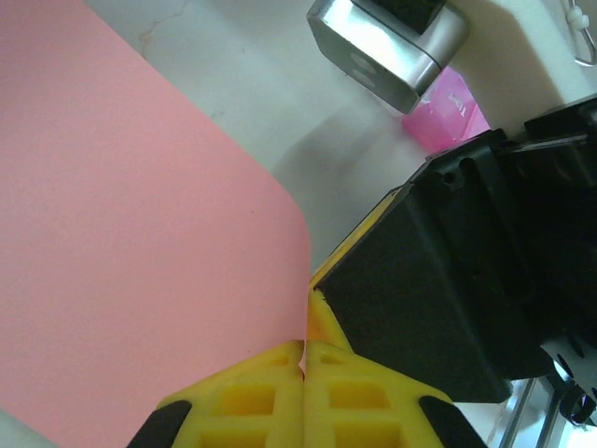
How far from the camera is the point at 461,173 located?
9.2 cm

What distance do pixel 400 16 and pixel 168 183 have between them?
0.320ft

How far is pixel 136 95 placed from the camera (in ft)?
0.462

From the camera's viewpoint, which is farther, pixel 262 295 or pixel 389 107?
pixel 389 107

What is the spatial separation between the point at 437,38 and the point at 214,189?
9.6cm

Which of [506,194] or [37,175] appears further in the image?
[37,175]

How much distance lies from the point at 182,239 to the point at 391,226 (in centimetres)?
8.3

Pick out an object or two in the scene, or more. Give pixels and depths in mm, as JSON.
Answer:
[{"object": "small bright-pink block", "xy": [446, 112], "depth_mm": 197}]

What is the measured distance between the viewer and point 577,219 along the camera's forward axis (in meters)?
0.077

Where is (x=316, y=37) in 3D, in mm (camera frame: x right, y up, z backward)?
(5, 57, -111)

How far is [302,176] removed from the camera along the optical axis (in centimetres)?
17.2

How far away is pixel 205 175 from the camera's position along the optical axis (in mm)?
149

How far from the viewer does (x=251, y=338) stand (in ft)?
0.481

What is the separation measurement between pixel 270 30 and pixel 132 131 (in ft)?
0.284

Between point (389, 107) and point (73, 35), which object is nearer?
point (73, 35)

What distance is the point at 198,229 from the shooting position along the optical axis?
144 millimetres

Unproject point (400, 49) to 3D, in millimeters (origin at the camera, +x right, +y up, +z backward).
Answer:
(27, 46, -95)

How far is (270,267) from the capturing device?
0.513 feet
